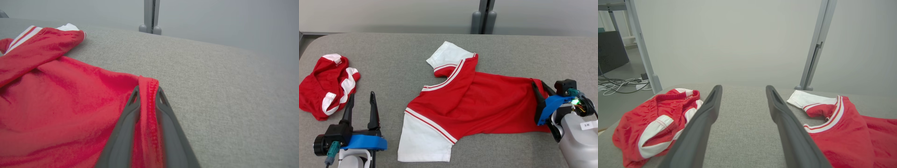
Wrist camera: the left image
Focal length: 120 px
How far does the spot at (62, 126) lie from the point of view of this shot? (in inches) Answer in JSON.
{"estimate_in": 4.3}

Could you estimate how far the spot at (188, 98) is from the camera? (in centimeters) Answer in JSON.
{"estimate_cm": 15.7}

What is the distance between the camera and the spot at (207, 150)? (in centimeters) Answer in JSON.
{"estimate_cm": 11.9}

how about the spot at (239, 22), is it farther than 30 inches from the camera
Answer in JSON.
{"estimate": false}

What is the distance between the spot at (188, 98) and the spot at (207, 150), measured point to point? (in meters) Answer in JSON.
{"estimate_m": 0.064}

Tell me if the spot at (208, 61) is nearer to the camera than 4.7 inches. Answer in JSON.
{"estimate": false}

